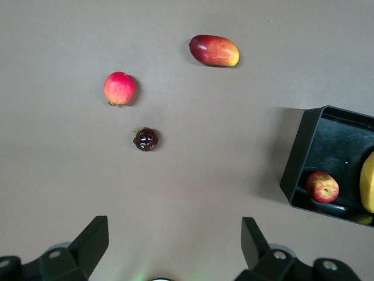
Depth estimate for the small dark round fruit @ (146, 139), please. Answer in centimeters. 57.0 centimeters
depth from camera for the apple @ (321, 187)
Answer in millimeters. 549 millimeters
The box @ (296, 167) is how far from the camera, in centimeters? 53.9 centimeters
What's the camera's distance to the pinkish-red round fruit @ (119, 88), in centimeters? 53.3 centimeters
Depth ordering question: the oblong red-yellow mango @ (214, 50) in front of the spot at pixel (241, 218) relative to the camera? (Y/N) Y
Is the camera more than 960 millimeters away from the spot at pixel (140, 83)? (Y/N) N
